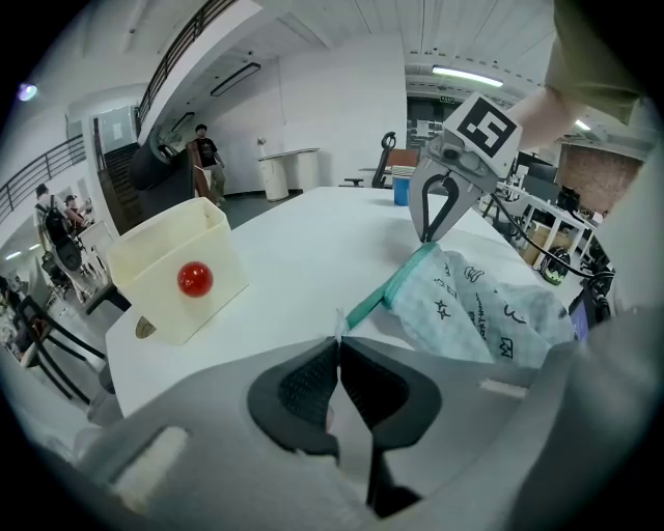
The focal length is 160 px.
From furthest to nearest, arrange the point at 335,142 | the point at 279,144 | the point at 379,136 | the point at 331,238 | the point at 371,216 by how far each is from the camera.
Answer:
the point at 279,144, the point at 335,142, the point at 379,136, the point at 371,216, the point at 331,238

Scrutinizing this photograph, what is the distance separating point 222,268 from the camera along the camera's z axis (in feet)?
0.45

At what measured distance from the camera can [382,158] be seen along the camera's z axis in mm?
1380

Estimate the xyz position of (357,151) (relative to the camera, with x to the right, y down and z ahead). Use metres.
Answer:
(0.341, -1.651, 2.071)

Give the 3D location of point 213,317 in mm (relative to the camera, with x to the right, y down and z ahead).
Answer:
(-131, 62, 138)

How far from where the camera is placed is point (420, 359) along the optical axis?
0.07 meters

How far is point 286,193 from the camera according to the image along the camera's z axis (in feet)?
8.67

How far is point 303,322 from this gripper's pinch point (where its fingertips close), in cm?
4.6

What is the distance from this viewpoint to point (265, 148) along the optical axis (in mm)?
2144

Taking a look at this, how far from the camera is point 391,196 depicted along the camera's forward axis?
1.594 feet

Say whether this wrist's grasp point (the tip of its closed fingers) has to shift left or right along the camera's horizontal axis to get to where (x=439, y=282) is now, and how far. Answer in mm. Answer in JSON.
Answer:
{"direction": "right", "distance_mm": 97}

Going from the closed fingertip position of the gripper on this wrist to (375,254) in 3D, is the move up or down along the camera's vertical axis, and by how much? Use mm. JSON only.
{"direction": "up", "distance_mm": 62}

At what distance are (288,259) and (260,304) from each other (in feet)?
0.27

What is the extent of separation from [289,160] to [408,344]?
3.12m

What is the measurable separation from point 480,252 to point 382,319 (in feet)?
0.75

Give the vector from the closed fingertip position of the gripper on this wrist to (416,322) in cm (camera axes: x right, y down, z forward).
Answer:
(6.1, -0.2, 0.8)

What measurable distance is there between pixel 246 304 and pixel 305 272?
7.9cm

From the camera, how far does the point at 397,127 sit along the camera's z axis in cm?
168.4

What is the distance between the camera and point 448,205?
0.578 feet

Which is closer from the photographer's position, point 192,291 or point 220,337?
point 192,291

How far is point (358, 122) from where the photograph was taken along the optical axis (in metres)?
1.81

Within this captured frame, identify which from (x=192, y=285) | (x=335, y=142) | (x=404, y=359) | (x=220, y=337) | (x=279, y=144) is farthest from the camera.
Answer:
(x=279, y=144)

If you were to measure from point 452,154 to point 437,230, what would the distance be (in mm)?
102

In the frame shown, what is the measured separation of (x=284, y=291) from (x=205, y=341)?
97 mm

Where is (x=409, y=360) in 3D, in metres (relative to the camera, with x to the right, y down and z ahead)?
(0.037, 0.049, 0.065)

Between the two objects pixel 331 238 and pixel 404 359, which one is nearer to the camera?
pixel 404 359

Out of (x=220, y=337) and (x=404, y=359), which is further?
(x=220, y=337)
